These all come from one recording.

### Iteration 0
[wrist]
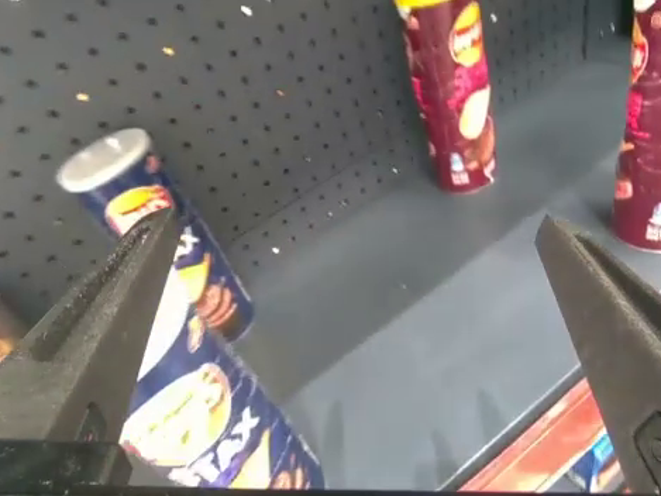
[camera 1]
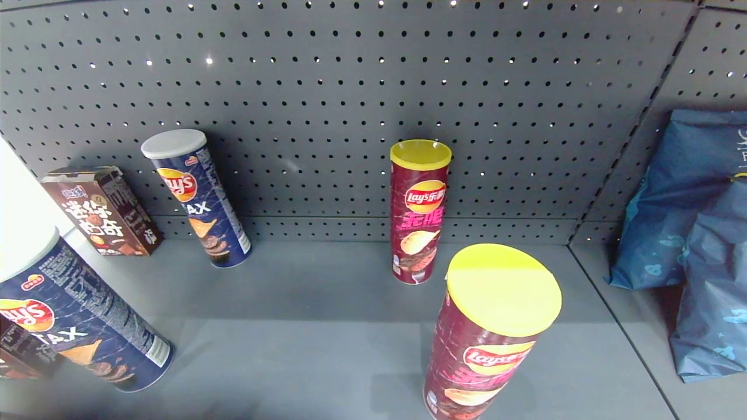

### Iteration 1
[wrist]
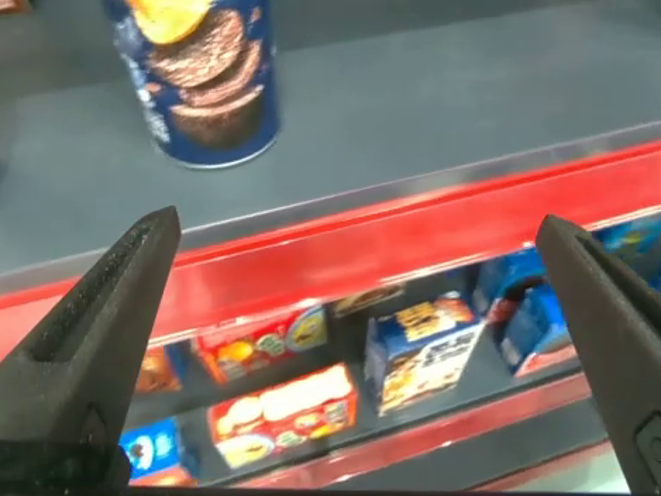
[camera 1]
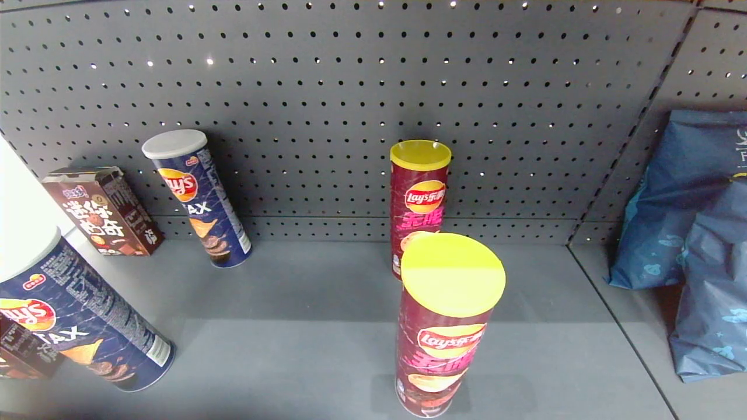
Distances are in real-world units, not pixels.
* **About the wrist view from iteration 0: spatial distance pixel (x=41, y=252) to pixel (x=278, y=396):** 22.7 centimeters
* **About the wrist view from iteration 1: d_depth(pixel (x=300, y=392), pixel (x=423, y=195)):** 25.8 centimeters
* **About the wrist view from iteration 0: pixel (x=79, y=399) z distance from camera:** 7.2 centimeters
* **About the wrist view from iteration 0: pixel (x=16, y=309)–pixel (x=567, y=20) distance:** 68.7 centimeters
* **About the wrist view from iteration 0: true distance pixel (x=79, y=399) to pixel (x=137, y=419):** 12.8 centimeters
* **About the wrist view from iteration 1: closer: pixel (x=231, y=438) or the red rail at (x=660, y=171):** the red rail at (x=660, y=171)
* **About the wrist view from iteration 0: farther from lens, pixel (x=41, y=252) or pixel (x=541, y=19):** pixel (x=541, y=19)
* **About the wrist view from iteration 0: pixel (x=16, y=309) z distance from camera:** 37.4 centimeters
